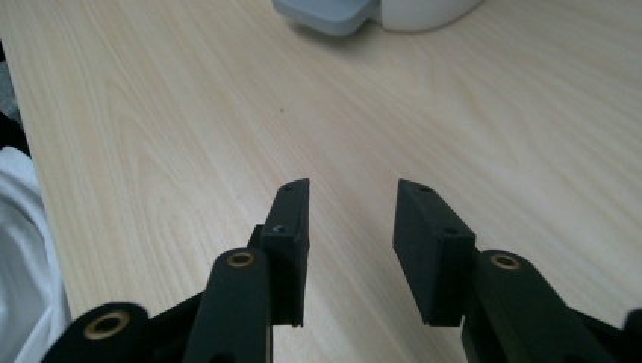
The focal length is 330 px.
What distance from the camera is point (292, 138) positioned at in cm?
19.9

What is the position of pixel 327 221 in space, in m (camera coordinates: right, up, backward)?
(0.004, -0.021, -0.174)

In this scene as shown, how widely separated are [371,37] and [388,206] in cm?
12.1

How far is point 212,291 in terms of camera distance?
2.42 inches

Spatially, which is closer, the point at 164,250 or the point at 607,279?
the point at 607,279

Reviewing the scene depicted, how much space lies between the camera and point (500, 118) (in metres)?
0.182

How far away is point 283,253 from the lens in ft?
0.248

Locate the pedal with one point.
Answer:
(326, 14)

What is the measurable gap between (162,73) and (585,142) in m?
0.270

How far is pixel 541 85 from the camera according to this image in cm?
18.6

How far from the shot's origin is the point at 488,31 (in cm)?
20.7

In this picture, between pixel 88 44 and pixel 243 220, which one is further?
pixel 88 44

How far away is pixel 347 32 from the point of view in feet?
0.640

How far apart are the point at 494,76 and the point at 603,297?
0.411 feet

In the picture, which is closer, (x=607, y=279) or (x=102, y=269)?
(x=607, y=279)

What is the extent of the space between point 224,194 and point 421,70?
14.1cm

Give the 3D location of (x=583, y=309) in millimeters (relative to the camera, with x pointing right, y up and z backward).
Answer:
(112, -55, -139)

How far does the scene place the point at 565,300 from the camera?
0.142 meters
